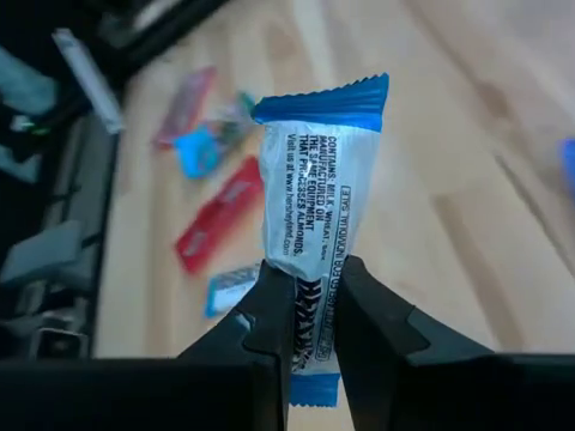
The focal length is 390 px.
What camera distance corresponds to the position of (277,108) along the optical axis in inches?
3.26

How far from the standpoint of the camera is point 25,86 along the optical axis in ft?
8.369

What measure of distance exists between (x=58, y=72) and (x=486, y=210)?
3.236 meters

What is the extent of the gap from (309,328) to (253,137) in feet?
0.963

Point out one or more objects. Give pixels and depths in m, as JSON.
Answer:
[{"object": "blue-and-white foil-wrapped candy bar", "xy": [314, 196], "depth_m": 0.084}]

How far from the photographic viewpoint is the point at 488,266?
209mm

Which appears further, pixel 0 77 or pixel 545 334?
pixel 0 77

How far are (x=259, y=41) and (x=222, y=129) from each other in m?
0.127

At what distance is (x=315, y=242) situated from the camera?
3.40 inches

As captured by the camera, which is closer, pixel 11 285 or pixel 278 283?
pixel 278 283

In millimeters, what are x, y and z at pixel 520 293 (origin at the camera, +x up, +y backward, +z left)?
(-39, -195, -116)

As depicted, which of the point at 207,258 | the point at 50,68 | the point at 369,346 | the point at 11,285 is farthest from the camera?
the point at 50,68

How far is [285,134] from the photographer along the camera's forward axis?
8.3cm

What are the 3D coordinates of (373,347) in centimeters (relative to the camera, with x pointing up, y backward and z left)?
(-2.4, -7.2, -1.6)

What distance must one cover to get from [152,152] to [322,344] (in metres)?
0.410

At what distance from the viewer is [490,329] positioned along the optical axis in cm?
19.6

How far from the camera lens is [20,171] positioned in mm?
2276

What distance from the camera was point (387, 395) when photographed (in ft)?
0.216
